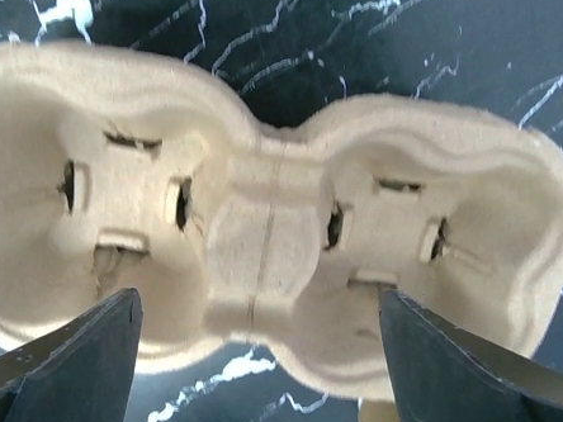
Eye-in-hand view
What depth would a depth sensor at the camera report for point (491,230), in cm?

Roughly 20.6 cm

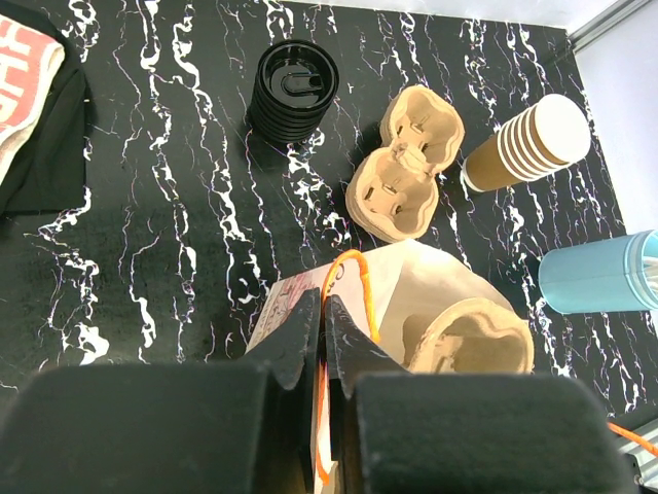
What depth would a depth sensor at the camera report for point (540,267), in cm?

Roughly 63.9 cm

